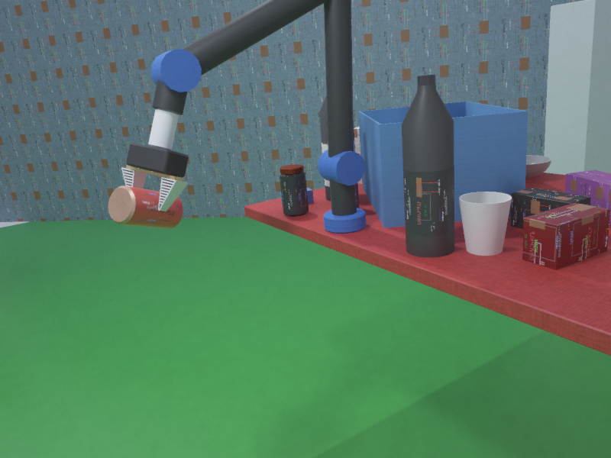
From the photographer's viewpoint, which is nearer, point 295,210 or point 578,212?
point 578,212

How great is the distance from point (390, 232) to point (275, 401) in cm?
102.8

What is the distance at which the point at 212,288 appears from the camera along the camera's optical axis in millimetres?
2923

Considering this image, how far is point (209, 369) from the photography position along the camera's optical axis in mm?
2091

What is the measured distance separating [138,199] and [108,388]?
4.704ft

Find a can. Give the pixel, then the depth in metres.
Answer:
[143, 208], 0.869 metres

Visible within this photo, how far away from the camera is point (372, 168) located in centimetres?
122.3

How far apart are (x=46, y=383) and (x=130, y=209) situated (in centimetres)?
161.3

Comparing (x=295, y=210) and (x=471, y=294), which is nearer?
(x=471, y=294)

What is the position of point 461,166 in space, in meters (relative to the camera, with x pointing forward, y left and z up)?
(1.067, -0.325, 0.131)

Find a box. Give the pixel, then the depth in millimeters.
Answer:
[565, 235], 802 millimeters

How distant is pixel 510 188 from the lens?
1.081m

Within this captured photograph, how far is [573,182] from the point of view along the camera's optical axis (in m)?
1.066

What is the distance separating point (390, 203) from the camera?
1089 mm

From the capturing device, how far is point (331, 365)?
2042mm

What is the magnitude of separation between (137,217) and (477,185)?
2.244 ft

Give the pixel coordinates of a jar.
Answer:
[293, 190]

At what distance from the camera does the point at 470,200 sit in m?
0.936

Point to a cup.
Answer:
(484,221)

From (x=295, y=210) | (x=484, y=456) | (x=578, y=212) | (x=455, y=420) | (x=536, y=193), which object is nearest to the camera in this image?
(x=578, y=212)

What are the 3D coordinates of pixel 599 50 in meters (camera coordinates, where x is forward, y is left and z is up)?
(2.323, -1.328, 0.807)
